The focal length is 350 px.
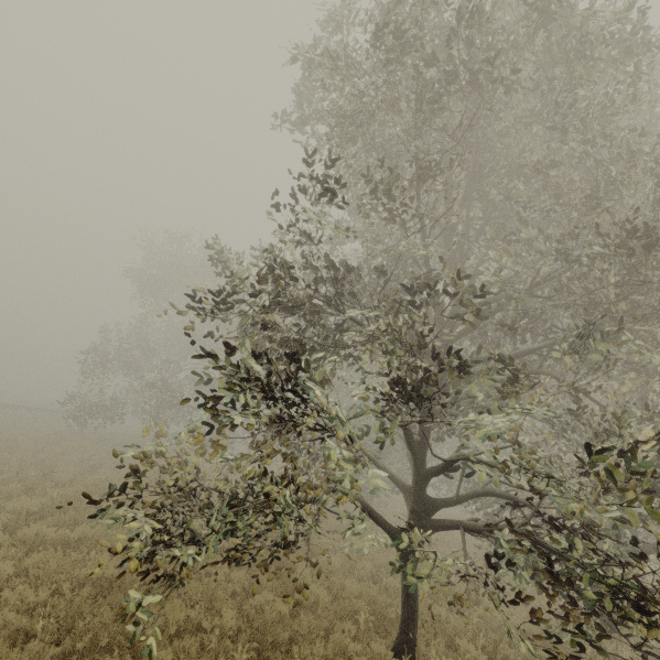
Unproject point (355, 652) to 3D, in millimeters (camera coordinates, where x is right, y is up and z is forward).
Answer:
(471, -5914, 6357)

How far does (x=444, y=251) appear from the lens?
949 cm

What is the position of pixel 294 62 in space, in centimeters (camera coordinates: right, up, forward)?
(-66, 505, 675)

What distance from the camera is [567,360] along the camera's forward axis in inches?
176

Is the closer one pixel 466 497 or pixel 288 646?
pixel 288 646

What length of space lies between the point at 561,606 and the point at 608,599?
2.01 ft

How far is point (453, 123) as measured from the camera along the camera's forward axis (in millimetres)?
7617

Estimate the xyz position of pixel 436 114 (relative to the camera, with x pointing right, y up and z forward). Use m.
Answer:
(1.88, 3.77, 6.18)

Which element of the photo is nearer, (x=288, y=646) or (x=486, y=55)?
(x=486, y=55)

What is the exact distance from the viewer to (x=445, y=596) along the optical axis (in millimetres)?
8530

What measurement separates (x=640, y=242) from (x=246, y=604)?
34.9ft

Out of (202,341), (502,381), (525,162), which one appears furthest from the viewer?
(202,341)

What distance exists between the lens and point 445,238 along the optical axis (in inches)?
349

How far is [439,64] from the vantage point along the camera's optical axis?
5.59 metres

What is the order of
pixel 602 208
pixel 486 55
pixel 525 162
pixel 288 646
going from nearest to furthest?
pixel 486 55 < pixel 288 646 < pixel 602 208 < pixel 525 162

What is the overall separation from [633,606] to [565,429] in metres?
3.96

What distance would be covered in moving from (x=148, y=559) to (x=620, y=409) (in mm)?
7132

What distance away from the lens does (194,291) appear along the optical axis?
15.5 feet

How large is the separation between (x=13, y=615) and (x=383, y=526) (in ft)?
19.0

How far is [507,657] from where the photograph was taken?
23.7 ft

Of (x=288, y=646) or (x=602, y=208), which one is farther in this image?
(x=602, y=208)

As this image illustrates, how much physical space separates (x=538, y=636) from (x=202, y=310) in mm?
5510

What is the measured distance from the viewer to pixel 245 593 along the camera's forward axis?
755 cm
